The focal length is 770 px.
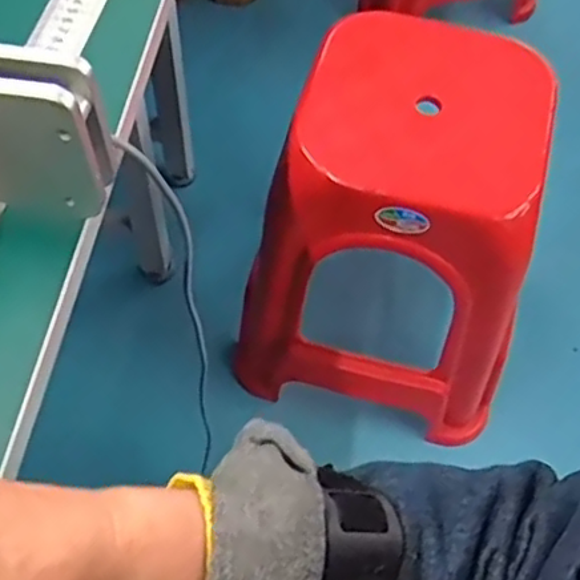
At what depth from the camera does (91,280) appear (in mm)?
1309

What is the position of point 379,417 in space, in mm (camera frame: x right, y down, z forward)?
(143, 202, 1216)

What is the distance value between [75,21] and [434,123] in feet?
1.569

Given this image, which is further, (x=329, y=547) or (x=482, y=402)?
(x=482, y=402)

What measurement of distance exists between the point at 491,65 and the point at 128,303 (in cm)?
73.9

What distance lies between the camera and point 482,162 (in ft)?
2.933

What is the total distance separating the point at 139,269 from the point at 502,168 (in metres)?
0.664

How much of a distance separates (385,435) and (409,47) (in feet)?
2.012

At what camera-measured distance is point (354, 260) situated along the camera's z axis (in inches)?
45.27

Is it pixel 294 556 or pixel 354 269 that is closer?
pixel 294 556

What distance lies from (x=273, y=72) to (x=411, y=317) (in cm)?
59.5

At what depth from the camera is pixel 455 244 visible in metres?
0.857

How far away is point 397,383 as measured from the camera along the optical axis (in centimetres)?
107.7

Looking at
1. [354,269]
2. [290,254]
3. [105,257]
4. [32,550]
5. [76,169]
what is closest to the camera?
[32,550]

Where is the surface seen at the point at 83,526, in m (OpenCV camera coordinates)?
(-0.063, 0.072, 0.238)

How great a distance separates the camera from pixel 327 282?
4.027 ft

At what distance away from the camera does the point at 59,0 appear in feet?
1.859

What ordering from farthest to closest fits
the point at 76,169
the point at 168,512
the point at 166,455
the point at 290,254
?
the point at 166,455
the point at 290,254
the point at 76,169
the point at 168,512

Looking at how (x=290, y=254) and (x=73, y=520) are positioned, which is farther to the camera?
(x=290, y=254)

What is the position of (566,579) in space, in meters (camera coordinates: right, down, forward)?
(0.099, 0.104, 0.270)

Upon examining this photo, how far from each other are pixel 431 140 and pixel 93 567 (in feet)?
2.515

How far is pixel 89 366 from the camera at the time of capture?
1.385 metres

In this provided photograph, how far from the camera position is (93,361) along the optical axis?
138.0 cm
